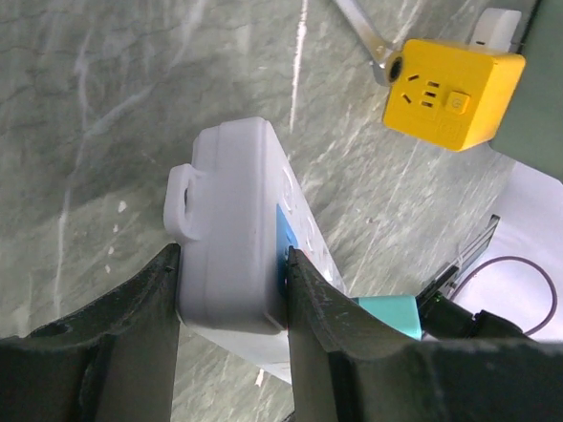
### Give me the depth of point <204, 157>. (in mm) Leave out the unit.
144

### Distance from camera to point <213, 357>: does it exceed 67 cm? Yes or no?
No.

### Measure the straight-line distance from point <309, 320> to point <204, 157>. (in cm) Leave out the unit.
8.0

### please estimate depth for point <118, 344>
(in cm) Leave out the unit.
6.8

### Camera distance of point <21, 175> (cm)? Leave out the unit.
12.9

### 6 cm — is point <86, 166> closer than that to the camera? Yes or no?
No.

